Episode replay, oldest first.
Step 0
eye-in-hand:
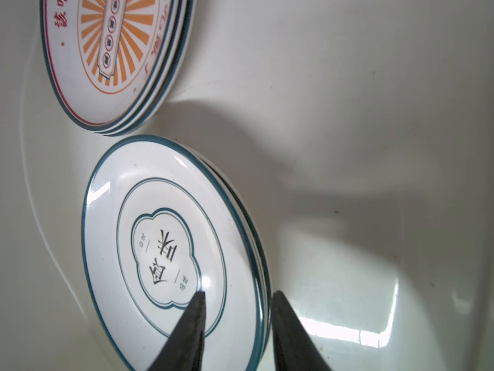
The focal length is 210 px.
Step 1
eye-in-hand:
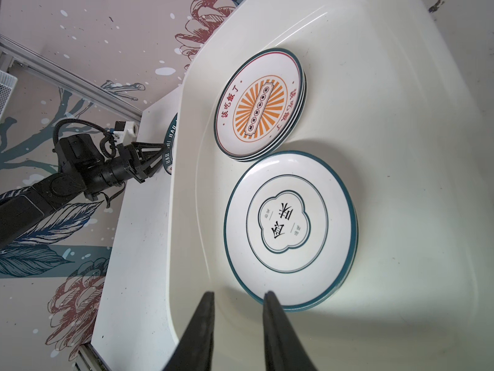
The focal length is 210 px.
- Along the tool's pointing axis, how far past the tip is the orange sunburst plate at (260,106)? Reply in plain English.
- Projected onto the approach axis, the distance from the fingertips to the orange sunburst plate at (260,106) comes to 30.5 centimeters.
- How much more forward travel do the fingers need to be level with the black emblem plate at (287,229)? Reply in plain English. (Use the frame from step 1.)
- The approach depth from the fingertips to the black emblem plate at (287,229) is about 15.6 centimeters.
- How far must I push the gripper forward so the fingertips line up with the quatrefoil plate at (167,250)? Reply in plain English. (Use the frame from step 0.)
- The forward offset of the quatrefoil plate at (167,250) from the gripper's fingertips along the gripper's axis is 6.0 centimeters.
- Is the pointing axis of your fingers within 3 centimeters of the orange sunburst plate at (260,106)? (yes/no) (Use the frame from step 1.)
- No
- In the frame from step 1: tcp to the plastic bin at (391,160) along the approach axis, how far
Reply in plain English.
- The fingertips would draw level with the plastic bin at (391,160) after a forward move of 14.5 centimeters.
